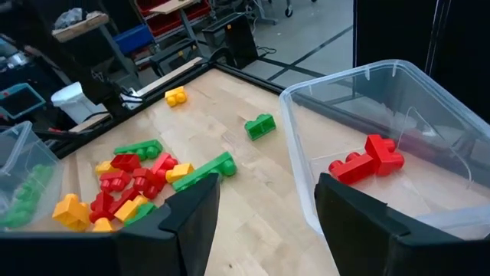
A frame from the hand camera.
What left-right shift would put the TCP in line with the red block located at (380, 146)? A rough figure will do.
Answer: 0.20 m right.
Which way is the yellow block located at (182, 169), left or right of the gripper jaws?
Answer: Left.
Give me the depth of the red block located at (380, 146). A rough figure will do.
Answer: 0.39 m.
Compute the depth of the yellow block located at (182, 169) in camera coordinates. A rough figure will do.
Answer: 0.51 m.
